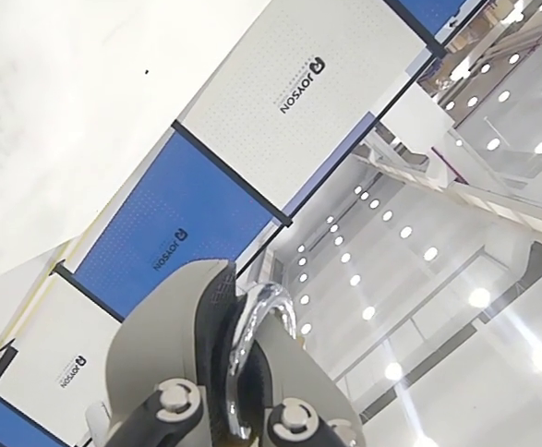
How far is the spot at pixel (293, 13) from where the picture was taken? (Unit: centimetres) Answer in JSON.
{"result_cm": 303.4}
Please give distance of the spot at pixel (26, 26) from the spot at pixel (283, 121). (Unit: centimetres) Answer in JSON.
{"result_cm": 302.2}
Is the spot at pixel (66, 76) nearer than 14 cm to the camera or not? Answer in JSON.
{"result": false}
